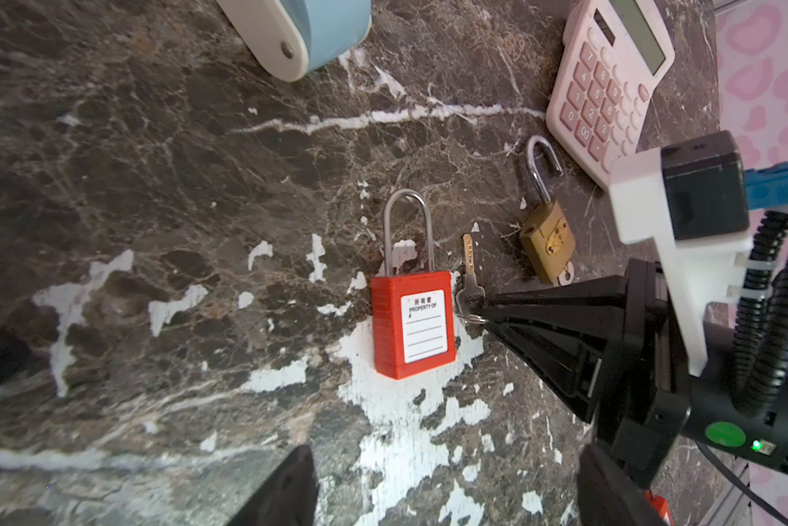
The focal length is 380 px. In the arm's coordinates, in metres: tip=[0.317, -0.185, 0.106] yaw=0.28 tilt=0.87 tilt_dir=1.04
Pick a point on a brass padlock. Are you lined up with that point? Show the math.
Brass padlock: pixel (547, 238)
Where the gripper would land, going straight down: (291, 388)
Gap right in the image ≈ 0.165 m
Gap up in the image ≈ 0.071 m
Image right, in the arm's axes = (cos(yaw), sin(yaw)) = (cos(0.28), sin(0.28)) = (0.961, 0.276)
Image up, in the arm's axes = (-sin(yaw), cos(yaw)) = (-0.276, 0.961)
Move = gap right × image right + gap up × image up = 0.165 × (0.961, 0.276) + 0.071 × (-0.276, 0.961) = (0.139, 0.114) m
New position = tip + move = (0.317, -0.185) + (0.139, 0.114) = (0.456, -0.071) m
Distance to move = √(0.139² + 0.114²) = 0.180 m
Lined up (within 0.02 m)? 0.180 ≥ 0.02, so no
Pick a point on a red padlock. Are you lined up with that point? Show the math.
Red padlock: pixel (414, 300)
Where the gripper would land, going straight down: (291, 388)
Gap right in the image ≈ 0.050 m
Gap up in the image ≈ 0.035 m
Image right, in the arm's axes = (cos(yaw), sin(yaw)) = (cos(0.28), sin(0.28)) = (0.961, 0.276)
Image up, in the arm's axes = (-sin(yaw), cos(yaw)) = (-0.276, 0.961)
Move = gap right × image right + gap up × image up = 0.050 × (0.961, 0.276) + 0.035 × (-0.276, 0.961) = (0.038, 0.047) m
New position = tip + move = (0.317, -0.185) + (0.038, 0.047) = (0.355, -0.138) m
Distance to move = √(0.038² + 0.047²) = 0.060 m
Lined up (within 0.02 m)? 0.060 ≥ 0.02, so no
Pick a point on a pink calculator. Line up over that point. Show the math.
Pink calculator: pixel (620, 55)
Where the gripper would land, going straight down: (291, 388)
Gap right in the image ≈ 0.259 m
Gap up in the image ≈ 0.225 m
Image right, in the arm's axes = (cos(yaw), sin(yaw)) = (cos(0.28), sin(0.28)) = (0.961, 0.276)
Image up, in the arm's axes = (-sin(yaw), cos(yaw)) = (-0.276, 0.961)
Move = gap right × image right + gap up × image up = 0.259 × (0.961, 0.276) + 0.225 × (-0.276, 0.961) = (0.187, 0.288) m
New position = tip + move = (0.317, -0.185) + (0.187, 0.288) = (0.504, 0.103) m
Distance to move = √(0.187² + 0.288²) = 0.343 m
Lined up before moving (within 0.02 m)? 0.343 ≥ 0.02, so no
